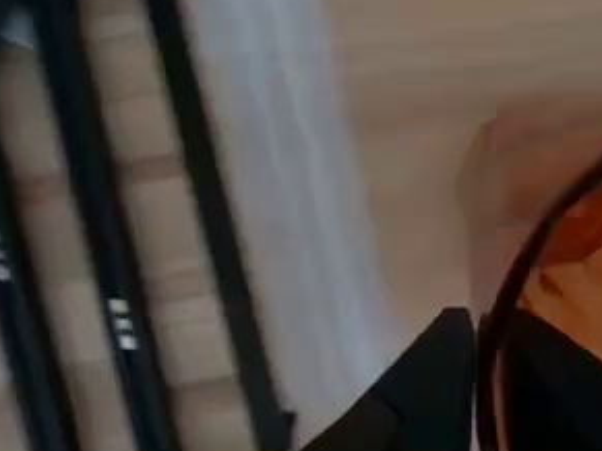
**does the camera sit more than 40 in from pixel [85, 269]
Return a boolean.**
false

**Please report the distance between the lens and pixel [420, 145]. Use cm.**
24.5 cm

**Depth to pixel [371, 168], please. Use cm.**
24.7 cm

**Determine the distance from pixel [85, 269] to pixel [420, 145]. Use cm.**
23.7 cm

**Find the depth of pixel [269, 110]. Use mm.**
247 mm

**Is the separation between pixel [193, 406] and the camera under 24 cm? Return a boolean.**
false

